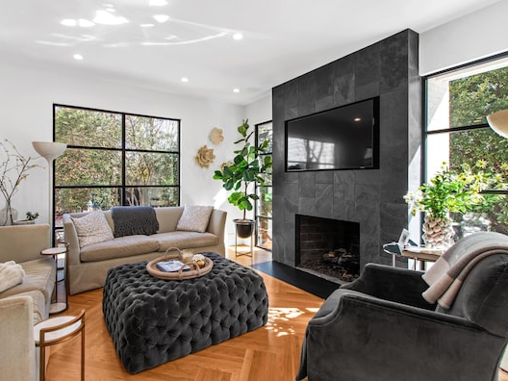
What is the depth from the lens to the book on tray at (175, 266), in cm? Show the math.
Edge pixels: (157, 268), (187, 265)
True span across the line of sight ≈ 26.3 cm
Span in pixels = √((187 − 157)² + (268 − 265)²) = 30 px
Focal length ≈ 280 px
Depth = focal length × true span ÷ span in pixels = 280 × 26.3 ÷ 30 = 245.5 cm
